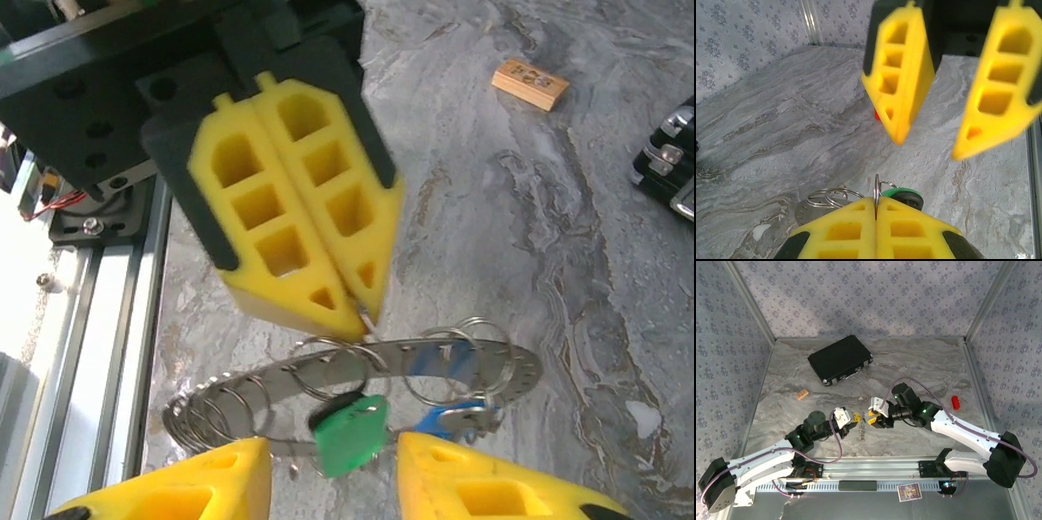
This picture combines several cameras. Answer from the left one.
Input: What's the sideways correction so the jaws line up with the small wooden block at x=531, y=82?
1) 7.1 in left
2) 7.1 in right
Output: 2
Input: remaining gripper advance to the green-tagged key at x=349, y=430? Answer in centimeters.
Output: 2.5 cm
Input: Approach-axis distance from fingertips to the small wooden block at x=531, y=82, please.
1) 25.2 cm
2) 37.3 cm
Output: 2
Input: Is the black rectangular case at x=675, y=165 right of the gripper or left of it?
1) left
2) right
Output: 2
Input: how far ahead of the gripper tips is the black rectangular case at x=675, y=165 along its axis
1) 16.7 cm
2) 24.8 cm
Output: 2
